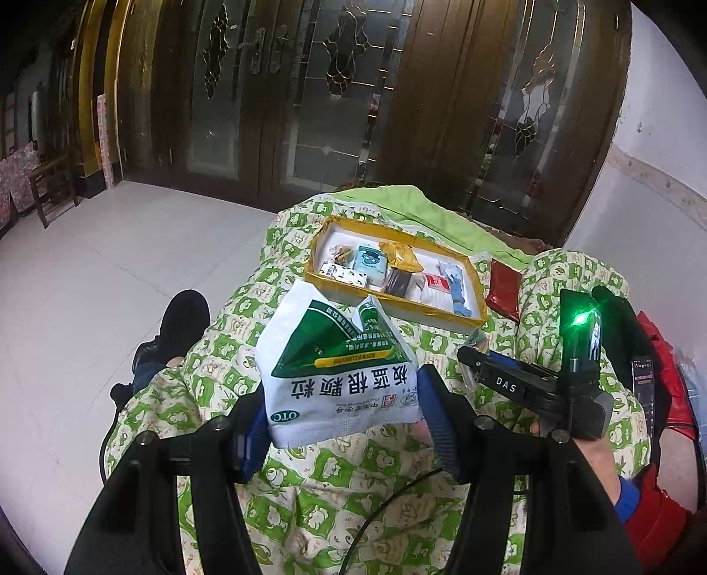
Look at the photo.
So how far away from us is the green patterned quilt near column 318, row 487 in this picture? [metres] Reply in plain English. The distance between the lens and the green patterned quilt near column 318, row 487 is 0.227 meters.
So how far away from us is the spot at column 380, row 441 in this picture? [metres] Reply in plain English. The distance between the lens and the spot at column 380, row 441 is 0.276 meters.
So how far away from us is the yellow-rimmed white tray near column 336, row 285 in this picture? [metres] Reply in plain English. The distance between the lens and the yellow-rimmed white tray near column 336, row 285 is 0.382 meters.
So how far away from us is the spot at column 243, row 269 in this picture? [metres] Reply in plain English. The distance between the lens and the spot at column 243, row 269 is 1.107 meters.
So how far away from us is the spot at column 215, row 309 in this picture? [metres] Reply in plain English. The distance between the lens and the spot at column 215, row 309 is 0.924 meters.
